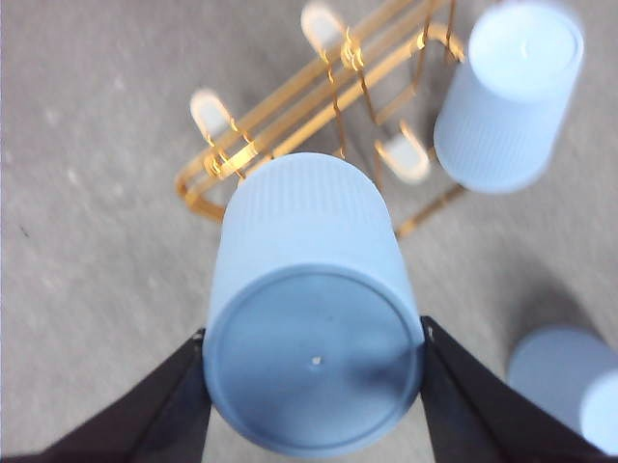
(1) Please tell me if, in the camera image, the end effector must shift up or down to be aimed at the upside-down blue cup at column 315, row 309.
Solution: up
